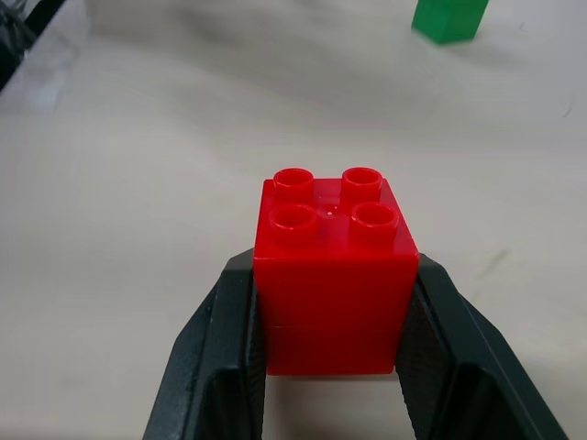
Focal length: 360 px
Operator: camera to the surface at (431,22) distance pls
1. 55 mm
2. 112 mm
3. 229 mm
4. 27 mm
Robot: 3
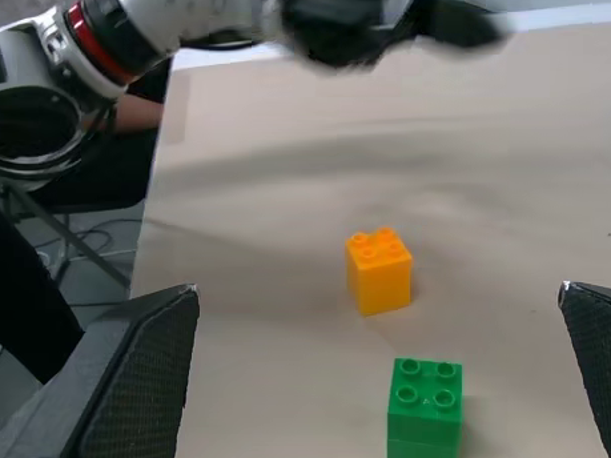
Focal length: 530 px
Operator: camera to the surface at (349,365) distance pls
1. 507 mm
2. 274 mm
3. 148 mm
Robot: 2
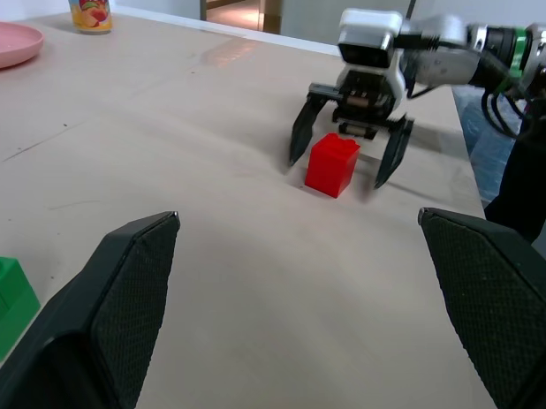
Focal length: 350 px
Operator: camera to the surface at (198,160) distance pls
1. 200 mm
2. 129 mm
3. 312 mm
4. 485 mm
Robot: 3
